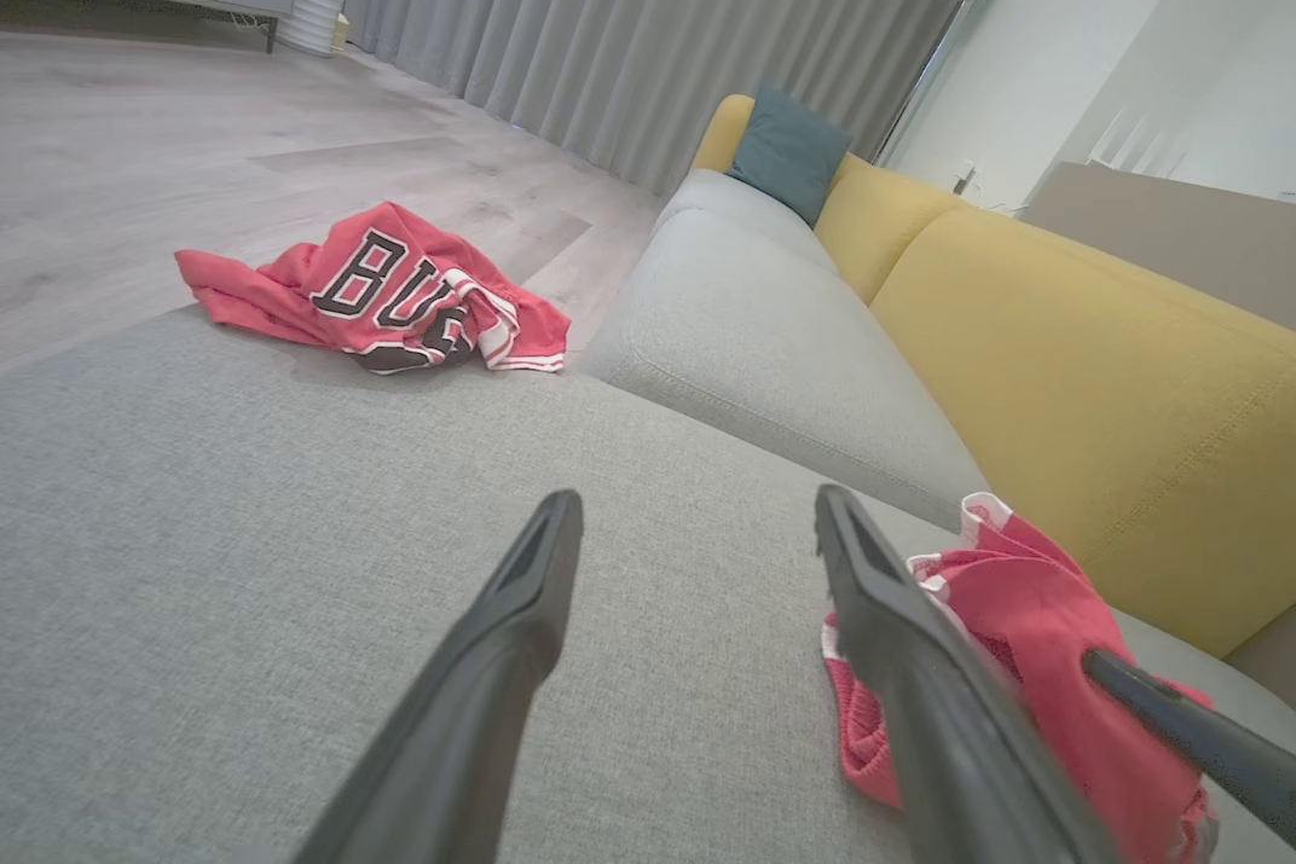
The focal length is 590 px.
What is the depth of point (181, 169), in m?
1.22
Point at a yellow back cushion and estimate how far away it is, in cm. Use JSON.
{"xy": [1176, 433], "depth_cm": 63.0}
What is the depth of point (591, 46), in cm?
317.4
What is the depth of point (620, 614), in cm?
26.9
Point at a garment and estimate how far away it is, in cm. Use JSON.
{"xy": [392, 294], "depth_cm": 34.4}
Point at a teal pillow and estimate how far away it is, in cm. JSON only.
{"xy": [790, 152], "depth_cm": 252.9}
